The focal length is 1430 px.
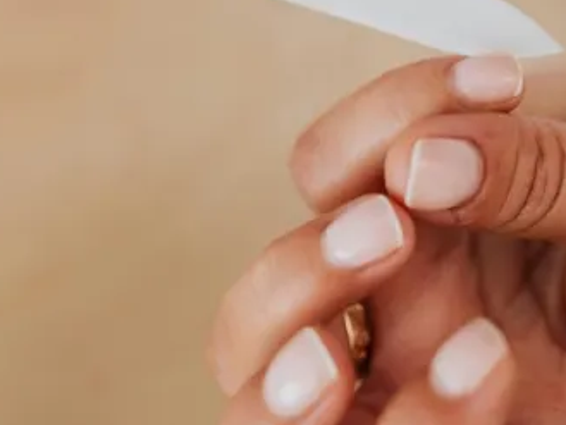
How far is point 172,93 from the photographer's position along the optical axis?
1.84 feet

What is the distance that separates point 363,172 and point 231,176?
0.17 m

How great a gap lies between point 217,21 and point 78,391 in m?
0.19

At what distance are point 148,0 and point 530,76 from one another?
217mm

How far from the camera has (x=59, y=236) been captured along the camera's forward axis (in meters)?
0.51

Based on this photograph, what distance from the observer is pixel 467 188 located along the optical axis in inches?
13.1

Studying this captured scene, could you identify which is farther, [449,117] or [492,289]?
[492,289]

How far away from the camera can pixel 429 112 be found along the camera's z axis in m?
0.35

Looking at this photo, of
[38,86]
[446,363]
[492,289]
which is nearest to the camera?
[446,363]

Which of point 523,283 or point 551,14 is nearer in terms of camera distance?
point 523,283

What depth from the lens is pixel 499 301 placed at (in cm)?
43

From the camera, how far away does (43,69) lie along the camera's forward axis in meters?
0.57

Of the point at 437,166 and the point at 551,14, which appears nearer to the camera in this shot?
the point at 437,166

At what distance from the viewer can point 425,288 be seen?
394 mm

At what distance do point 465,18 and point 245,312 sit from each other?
98 mm

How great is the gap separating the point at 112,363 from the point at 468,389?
0.60ft

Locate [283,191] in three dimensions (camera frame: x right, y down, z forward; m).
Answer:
(0.00, -0.01, 0.53)

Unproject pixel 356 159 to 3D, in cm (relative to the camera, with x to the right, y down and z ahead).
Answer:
(2, -1, 36)

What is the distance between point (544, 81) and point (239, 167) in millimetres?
137

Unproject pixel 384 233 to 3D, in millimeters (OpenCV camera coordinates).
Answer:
(24, 5, 335)

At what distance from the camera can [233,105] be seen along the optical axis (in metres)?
0.56

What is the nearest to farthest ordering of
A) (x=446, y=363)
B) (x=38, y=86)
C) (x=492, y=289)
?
(x=446, y=363) → (x=492, y=289) → (x=38, y=86)

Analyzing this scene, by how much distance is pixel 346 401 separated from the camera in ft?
1.10
